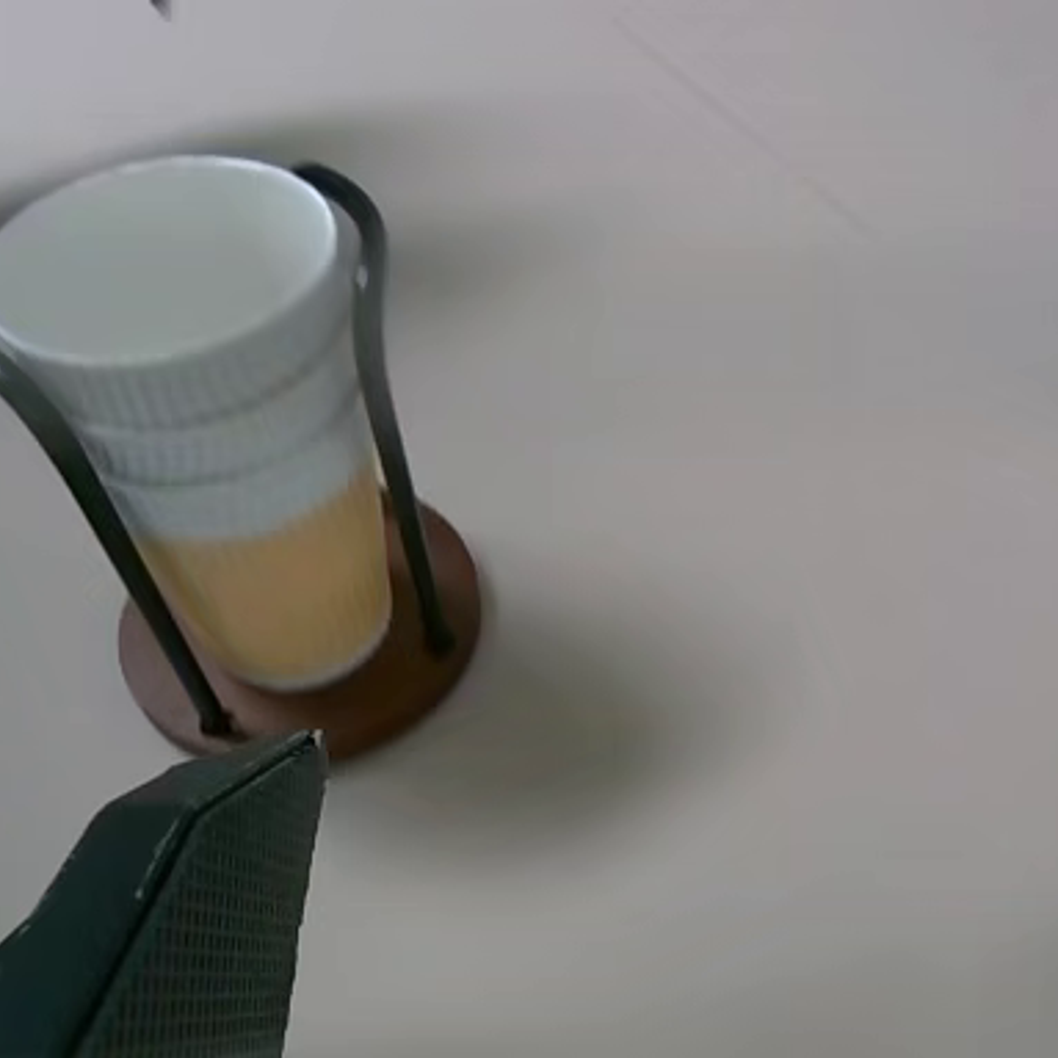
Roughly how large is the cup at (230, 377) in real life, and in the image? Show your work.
True size: about 12.6 cm
Endpoints: (94, 175), (388, 610)
Size in the image = sqrt((388 - 94)^2 + (610 - 175)^2) = 525 px
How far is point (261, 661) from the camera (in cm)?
28.8
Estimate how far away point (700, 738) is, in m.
0.307
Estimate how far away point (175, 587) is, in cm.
26.3
